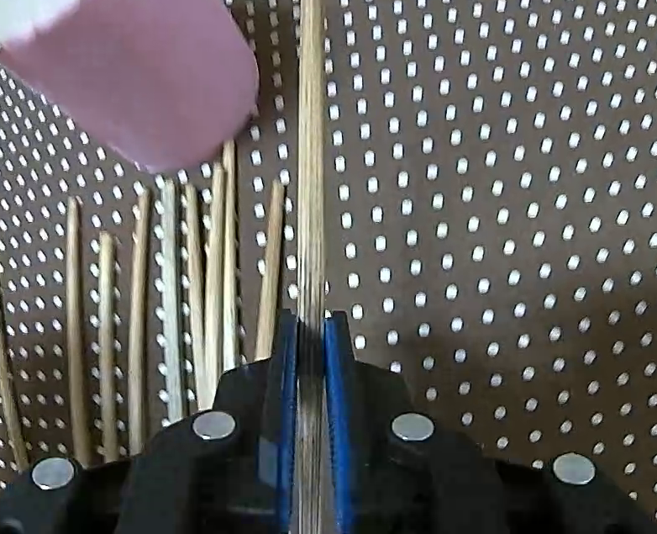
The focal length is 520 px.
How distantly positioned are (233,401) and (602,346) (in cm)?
14.3

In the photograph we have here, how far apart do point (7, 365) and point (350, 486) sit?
228 mm

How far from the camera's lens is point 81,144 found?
9.42 inches

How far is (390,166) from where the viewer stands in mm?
201

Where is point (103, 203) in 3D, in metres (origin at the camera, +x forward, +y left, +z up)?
(0.228, 0.106, 0.028)

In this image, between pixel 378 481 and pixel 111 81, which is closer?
pixel 378 481

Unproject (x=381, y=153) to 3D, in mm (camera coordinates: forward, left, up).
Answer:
(203, -21, 45)

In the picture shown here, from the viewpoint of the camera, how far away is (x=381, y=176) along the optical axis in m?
0.201

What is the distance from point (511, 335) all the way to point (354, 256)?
6.6 cm

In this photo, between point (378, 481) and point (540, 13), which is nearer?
point (378, 481)

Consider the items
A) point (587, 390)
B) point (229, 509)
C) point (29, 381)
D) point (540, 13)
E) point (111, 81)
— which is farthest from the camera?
point (29, 381)

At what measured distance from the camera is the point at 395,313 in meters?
0.190

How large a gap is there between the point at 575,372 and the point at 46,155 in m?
0.270

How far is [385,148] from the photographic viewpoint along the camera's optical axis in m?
0.202

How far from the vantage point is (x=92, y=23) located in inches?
4.97

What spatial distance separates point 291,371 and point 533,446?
4.62 inches

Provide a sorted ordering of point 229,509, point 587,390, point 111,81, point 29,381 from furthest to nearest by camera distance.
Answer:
1. point 29,381
2. point 587,390
3. point 111,81
4. point 229,509

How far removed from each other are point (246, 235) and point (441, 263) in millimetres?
78

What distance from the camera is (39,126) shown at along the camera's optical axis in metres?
0.250

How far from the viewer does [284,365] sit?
0.099 meters

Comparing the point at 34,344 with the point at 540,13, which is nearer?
the point at 540,13

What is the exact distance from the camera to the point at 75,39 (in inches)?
4.95

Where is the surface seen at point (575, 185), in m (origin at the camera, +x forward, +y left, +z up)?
(0.182, -0.095, 0.029)
